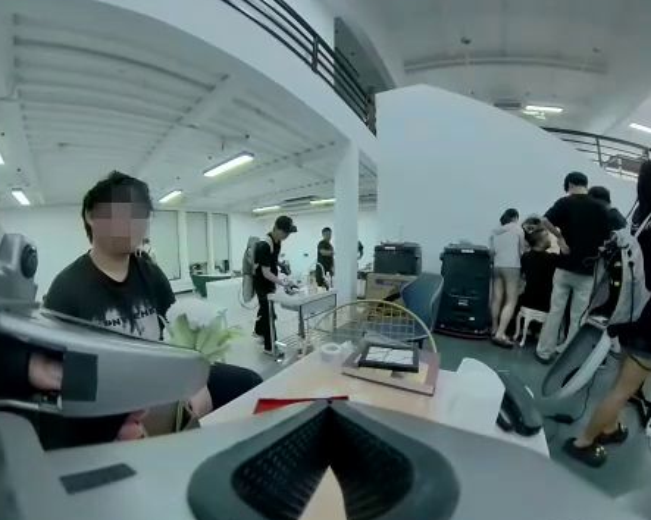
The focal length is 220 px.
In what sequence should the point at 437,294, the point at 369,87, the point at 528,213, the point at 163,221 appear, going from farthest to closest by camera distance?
1. the point at 163,221
2. the point at 369,87
3. the point at 528,213
4. the point at 437,294

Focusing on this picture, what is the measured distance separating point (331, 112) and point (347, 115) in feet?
1.441

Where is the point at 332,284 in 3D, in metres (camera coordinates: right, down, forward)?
(0.093, 0.308, 2.802)

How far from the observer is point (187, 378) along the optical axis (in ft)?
0.287

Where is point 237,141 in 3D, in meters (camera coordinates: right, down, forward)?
(-1.218, -1.664, 2.860)

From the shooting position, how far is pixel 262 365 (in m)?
2.134

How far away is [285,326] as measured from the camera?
2.875m

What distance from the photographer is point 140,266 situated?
2.071 feet

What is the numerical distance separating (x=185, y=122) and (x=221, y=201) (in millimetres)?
3089

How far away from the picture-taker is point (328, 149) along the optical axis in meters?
3.211

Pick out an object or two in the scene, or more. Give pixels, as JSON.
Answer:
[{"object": "tray", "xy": [300, 404]}]

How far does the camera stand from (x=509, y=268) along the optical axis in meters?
1.987

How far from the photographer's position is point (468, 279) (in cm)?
216.7

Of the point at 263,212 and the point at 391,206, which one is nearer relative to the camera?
the point at 391,206

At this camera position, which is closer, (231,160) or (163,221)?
(231,160)

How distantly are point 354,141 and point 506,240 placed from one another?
216.3 centimetres

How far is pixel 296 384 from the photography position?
48.7 centimetres

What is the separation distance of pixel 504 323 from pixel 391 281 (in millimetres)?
1366
